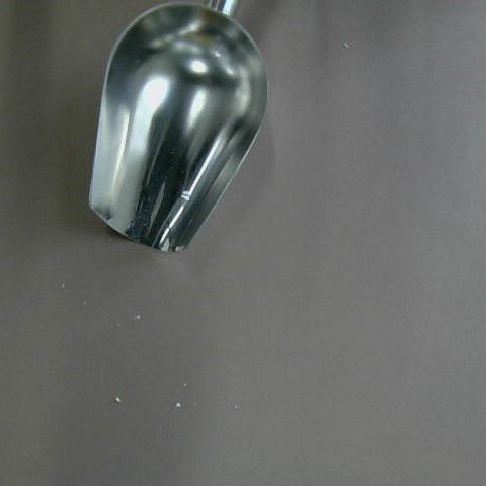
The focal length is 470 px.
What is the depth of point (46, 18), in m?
0.314
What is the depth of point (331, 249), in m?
0.311
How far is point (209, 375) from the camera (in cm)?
30.8
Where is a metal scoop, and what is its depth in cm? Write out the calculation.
Location: (184, 91)
Edge pixels: (100, 112), (257, 132)
Size in the image = √((257 - 100)² + (132 - 112)²) = 158 px
Real size ≈ 9.3 cm
Distance = focal length · real size / size in the image = 470 · 9.3 / 158 = 27.7 cm
